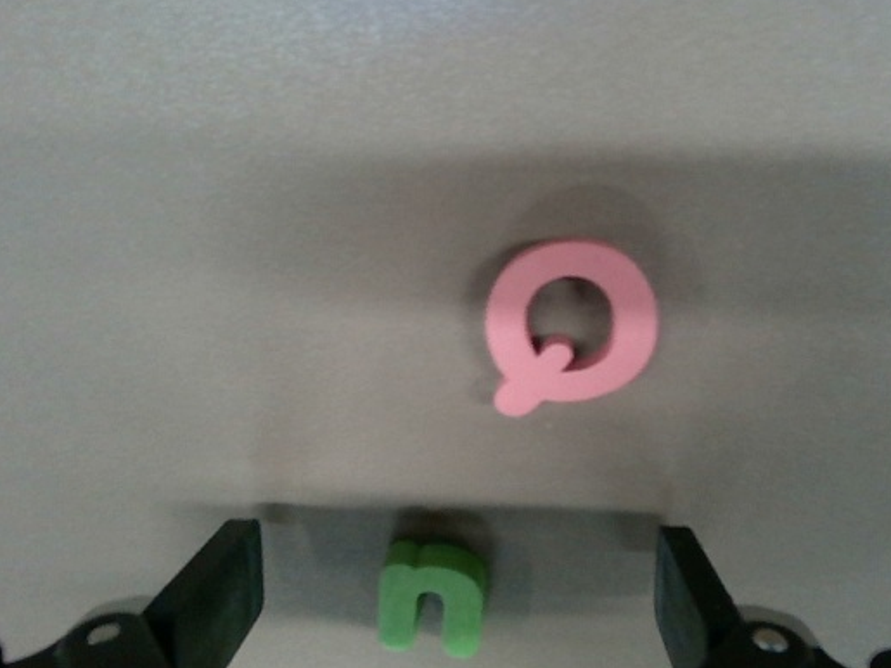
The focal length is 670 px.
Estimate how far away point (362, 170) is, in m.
0.130
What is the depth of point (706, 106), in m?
0.124
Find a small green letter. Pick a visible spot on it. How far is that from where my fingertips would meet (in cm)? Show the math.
Where the fingertips would meet: pixel (460, 556), depth ~ 16.4 cm
Small green letter: pixel (448, 571), depth ~ 14.4 cm
Ahead = object depth - fingertip depth = 14.4 - 16.4 = -2.0 cm
Right of the fingertips ~ -0.1 cm
Down from the fingertips ~ -0.5 cm
Straight-line distance = sqrt(ahead**2 + right**2 + down**2) = sqrt((-2.0)**2 + (-0.1)**2 + (-0.5)**2) = 2.1 cm
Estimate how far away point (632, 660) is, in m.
0.158
